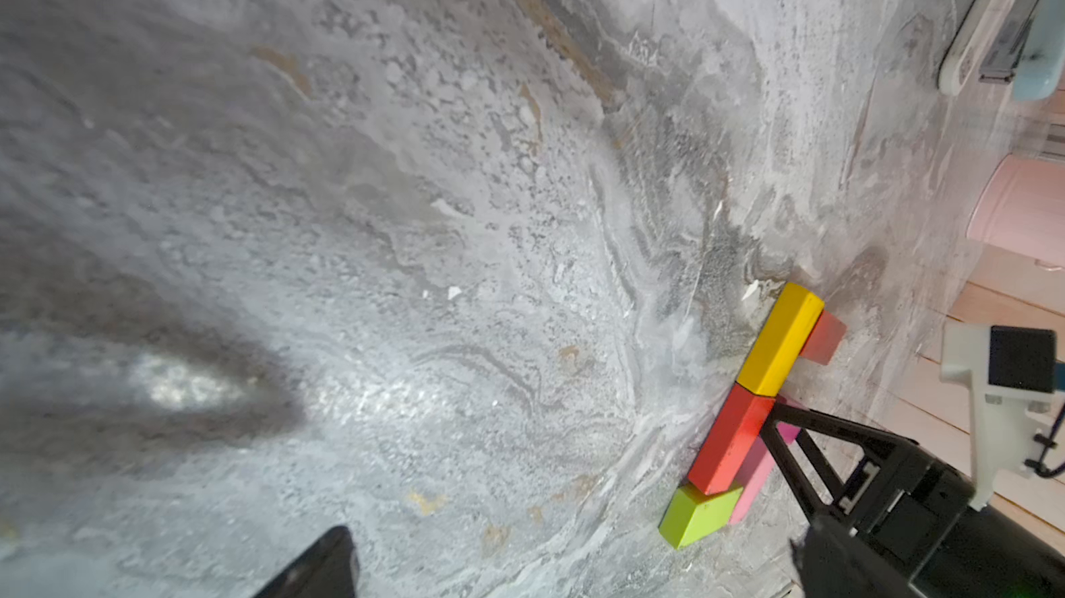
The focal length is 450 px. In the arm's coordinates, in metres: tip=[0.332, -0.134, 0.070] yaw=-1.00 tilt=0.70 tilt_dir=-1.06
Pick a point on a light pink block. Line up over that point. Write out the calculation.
Light pink block: pixel (751, 477)
Going straight down, the gripper lands at: (460, 395)
Offset right in the image ≈ 0.174 m
Offset up in the image ≈ -0.156 m
Image right, in the arm's axes = (cos(yaw), sin(yaw)) = (cos(-1.00), sin(-1.00)) = (0.540, -0.841)
Image up, in the arm's axes = (-sin(yaw), cos(yaw)) = (0.841, 0.540)
Move = offset right · image right + offset up · image up = 0.174 · (0.540, -0.841) + (-0.156) · (0.841, 0.540) = (-0.037, -0.231) m
Target = tip + move = (0.332, -0.134) + (-0.037, -0.231) = (0.295, -0.365) m
Length of the move = √((-0.037)² + (-0.231)²) = 0.234 m
Lined up before moving (within 0.02 m)? 0.234 ≥ 0.02, so no
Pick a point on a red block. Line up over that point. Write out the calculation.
Red block: pixel (747, 409)
Going straight down, the gripper lands at: (460, 395)
Offset right in the image ≈ 0.150 m
Offset up in the image ≈ -0.088 m
Image right, in the arm's axes = (cos(yaw), sin(yaw)) = (cos(-1.00), sin(-1.00)) = (0.540, -0.841)
Image up, in the arm's axes = (-sin(yaw), cos(yaw)) = (0.841, 0.540)
Move = offset right · image right + offset up · image up = 0.150 · (0.540, -0.841) + (-0.088) · (0.841, 0.540) = (0.007, -0.174) m
Target = tip + move = (0.332, -0.134) + (0.007, -0.174) = (0.339, -0.308) m
Length of the move = √(0.007² + (-0.174)²) = 0.174 m
Lined up before moving (within 0.02 m)? 0.174 ≥ 0.02, so no
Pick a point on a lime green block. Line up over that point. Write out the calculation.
Lime green block: pixel (697, 513)
Going straight down, the gripper lands at: (460, 395)
Offset right in the image ≈ 0.117 m
Offset up in the image ≈ -0.140 m
Image right, in the arm's axes = (cos(yaw), sin(yaw)) = (cos(-1.00), sin(-1.00)) = (0.540, -0.841)
Image up, in the arm's axes = (-sin(yaw), cos(yaw)) = (0.841, 0.540)
Move = offset right · image right + offset up · image up = 0.117 · (0.540, -0.841) + (-0.140) · (0.841, 0.540) = (-0.055, -0.174) m
Target = tip + move = (0.332, -0.134) + (-0.055, -0.174) = (0.277, -0.308) m
Length of the move = √((-0.055)² + (-0.174)²) = 0.182 m
Lined up before moving (within 0.02 m)? 0.182 ≥ 0.02, so no
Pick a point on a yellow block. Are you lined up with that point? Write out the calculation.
Yellow block: pixel (796, 311)
Going straight down, the gripper lands at: (460, 395)
Offset right in the image ≈ 0.179 m
Offset up in the image ≈ -0.039 m, ignoring height (the point only appears above the landing spot because of the viewpoint)
Image right, in the arm's axes = (cos(yaw), sin(yaw)) = (cos(-1.00), sin(-1.00)) = (0.540, -0.841)
Image up, in the arm's axes = (-sin(yaw), cos(yaw)) = (0.841, 0.540)
Move = offset right · image right + offset up · image up = 0.179 · (0.540, -0.841) + (-0.039) · (0.841, 0.540) = (0.064, -0.172) m
Target = tip + move = (0.332, -0.134) + (0.064, -0.172) = (0.396, -0.306) m
Length of the move = √(0.064² + (-0.172)²) = 0.184 m
Lined up (within 0.02 m)? 0.184 ≥ 0.02, so no
